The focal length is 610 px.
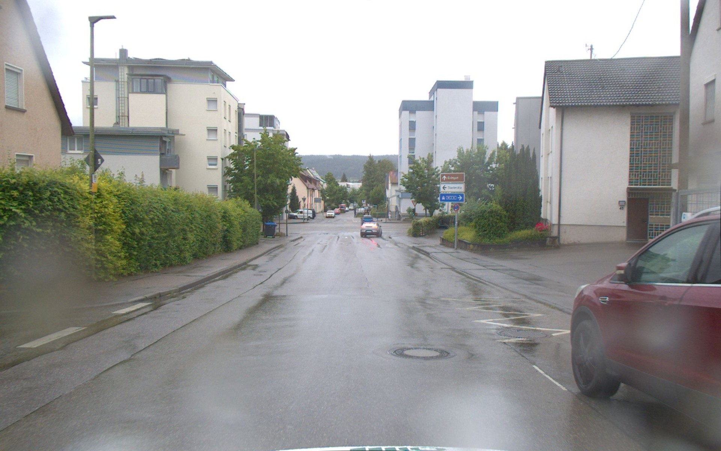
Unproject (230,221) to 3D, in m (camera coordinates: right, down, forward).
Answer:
(-6.64, -0.01, 29.60)

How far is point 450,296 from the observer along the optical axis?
13.8m

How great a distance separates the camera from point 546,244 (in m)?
30.5

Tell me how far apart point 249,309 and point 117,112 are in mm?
53500

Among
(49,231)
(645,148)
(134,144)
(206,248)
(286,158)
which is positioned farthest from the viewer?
(286,158)

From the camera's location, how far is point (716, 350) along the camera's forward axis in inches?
153

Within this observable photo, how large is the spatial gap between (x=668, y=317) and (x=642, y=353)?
488 millimetres

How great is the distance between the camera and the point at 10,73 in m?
18.8

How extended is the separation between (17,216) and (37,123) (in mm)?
9853

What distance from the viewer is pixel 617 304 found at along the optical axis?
5.24 m

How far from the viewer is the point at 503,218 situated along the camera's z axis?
31.7 metres

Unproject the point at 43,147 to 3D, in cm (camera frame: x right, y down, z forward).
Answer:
(-1106, -242, 2075)

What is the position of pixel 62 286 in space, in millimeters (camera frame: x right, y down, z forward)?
(-6779, 1386, 13533)

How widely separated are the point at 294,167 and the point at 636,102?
117 ft

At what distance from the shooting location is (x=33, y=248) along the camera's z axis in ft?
40.0

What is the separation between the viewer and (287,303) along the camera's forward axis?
39.5 ft

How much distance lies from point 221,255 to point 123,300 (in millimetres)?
16080

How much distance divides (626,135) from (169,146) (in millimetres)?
40733

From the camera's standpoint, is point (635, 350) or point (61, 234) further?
point (61, 234)

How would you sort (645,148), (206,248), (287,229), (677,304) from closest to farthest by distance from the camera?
(677,304), (206,248), (645,148), (287,229)

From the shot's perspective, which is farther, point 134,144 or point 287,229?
point 287,229

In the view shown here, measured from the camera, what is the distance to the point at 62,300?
12.3m

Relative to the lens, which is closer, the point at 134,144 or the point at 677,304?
the point at 677,304
